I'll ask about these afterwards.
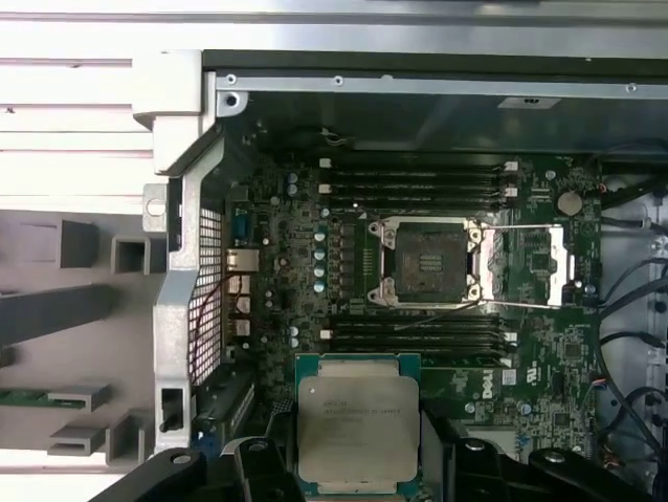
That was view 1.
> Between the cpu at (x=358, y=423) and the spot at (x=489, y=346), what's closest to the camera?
The cpu at (x=358, y=423)
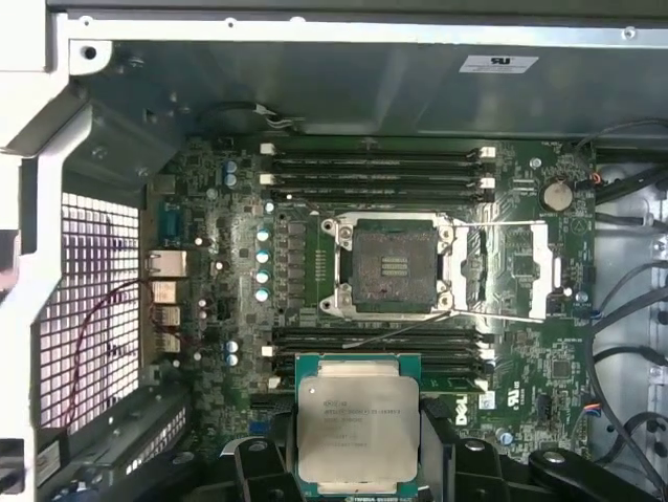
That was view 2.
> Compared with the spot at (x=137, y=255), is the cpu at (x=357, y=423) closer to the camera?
Yes
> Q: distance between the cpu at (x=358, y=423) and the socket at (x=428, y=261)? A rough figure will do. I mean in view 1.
8 inches
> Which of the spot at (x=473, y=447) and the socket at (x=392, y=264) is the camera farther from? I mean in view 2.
The socket at (x=392, y=264)
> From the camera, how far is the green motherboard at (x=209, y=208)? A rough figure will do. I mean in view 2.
12 inches
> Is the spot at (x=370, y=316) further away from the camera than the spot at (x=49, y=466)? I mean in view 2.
Yes
